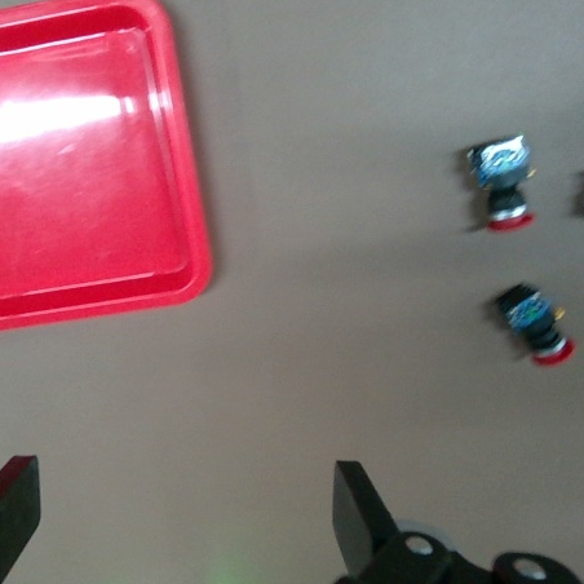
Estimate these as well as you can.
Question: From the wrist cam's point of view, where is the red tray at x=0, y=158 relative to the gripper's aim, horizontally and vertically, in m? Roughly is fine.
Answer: left by 0.19 m, up by 0.17 m

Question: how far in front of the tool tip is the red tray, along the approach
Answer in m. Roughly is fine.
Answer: 0.31 m

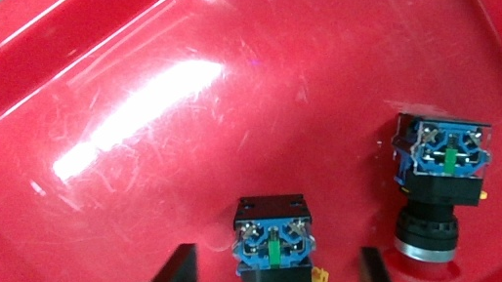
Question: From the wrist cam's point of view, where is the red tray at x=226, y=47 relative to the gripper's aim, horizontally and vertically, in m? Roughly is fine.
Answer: left by 0.02 m, up by 0.10 m

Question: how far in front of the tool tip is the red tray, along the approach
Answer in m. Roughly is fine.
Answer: 0.02 m

